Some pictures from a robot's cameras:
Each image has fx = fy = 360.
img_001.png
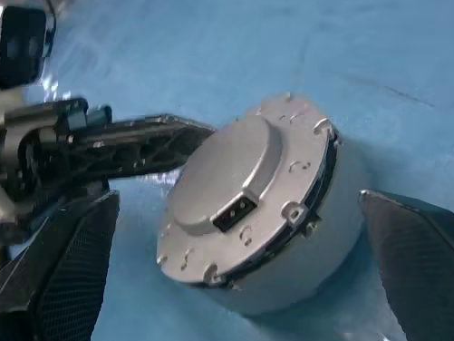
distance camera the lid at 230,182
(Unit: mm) 141 millimeters
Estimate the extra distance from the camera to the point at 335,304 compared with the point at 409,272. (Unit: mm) 71 millimeters
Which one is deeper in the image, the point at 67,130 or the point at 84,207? the point at 67,130
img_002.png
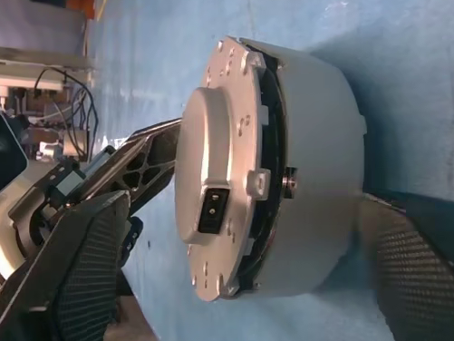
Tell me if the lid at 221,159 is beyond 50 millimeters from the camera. yes
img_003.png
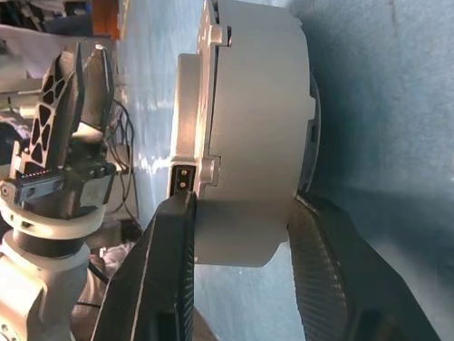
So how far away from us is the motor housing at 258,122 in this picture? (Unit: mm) 86 millimeters
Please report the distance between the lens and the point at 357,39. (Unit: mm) 100 millimeters
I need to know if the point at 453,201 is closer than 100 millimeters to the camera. yes
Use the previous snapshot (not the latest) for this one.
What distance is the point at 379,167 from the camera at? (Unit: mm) 109 millimeters
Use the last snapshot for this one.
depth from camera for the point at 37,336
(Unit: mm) 231 millimeters
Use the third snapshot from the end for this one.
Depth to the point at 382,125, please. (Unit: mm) 183 millimeters
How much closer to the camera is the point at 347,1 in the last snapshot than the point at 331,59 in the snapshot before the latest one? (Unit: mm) 23 millimeters
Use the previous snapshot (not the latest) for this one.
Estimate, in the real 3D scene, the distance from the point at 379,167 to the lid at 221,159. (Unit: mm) 47 millimeters
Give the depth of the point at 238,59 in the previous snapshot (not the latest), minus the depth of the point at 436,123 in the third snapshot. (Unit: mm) 21 millimeters
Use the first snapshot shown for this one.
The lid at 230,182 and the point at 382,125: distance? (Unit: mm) 91 millimeters
